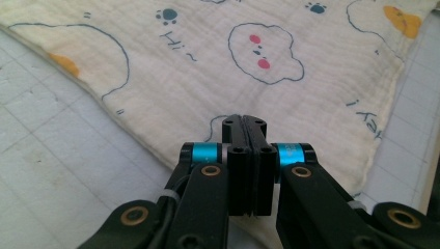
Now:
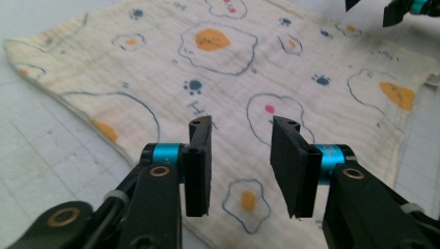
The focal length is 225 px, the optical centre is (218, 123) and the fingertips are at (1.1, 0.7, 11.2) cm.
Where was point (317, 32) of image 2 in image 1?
out of view
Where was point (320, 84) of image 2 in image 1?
[314, 12]
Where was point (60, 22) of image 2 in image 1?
out of view
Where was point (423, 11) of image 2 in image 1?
out of view
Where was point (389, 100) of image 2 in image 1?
[393, 26]
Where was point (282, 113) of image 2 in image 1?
[269, 43]
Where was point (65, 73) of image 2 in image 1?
[14, 2]
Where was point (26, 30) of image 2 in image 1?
out of view
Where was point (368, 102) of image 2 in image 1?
[368, 28]
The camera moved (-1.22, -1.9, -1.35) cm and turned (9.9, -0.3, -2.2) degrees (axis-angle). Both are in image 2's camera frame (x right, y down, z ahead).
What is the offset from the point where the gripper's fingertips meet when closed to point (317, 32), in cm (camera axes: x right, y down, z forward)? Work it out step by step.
Same point in image 1: out of view, so can't triangulate
Depth by eye ≈ 27.0 cm
Right of the camera = (x − centre x) × depth ÷ focal length = (317 − 218) × 27.0 ÷ 225 = 11.9 cm
Down from the camera = (y − centre y) × depth ÷ focal length = (32 − 123) × 27.0 ÷ 225 = -10.9 cm
Offset = (right, down, depth) − fingertips = (11.9, -10.9, 27.0) − (1.1, 0.7, 11.2) = (10.8, -11.6, 15.8) cm
Would the fingertips close on that exact spot? no
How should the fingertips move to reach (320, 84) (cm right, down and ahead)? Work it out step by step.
Same point in image 1: (314, 12)
Lens distortion: small
Without the rotation = (314, 12) rotated by (-9.9, 0.3, 2.2) degrees = (312, 60)
Disparity in y = 60 − 84 = -24 px
Pixels from centre = 60 − 123 = -63 px
Depth = (focal length × move down − pixels from centre × move ahead) ÷ disparity = (225 × (-1.9) − (-63) × (-1.35)) ÷ (-24) = (-427.5 − 85.05) ÷ (-24) = -512.55 ÷ (-24) = 21.4 cm
Right of the camera = (x − centre x) × depth ÷ focal length = (320 − 218) × 21.4 ÷ 225 = 9.7 cm
Down from the camera = (y − centre y) × depth ÷ focal length = (84 − 123) × 21.4 ÷ 225 = -3.7 cm
Offset = (right, down, depth) − fingertips = (9.7, -3.7, 21.4) − (1.1, 0.7, 11.2) = (8.6, -4.4, 10.2) cm
Would the fingertips close on that exact spot? no
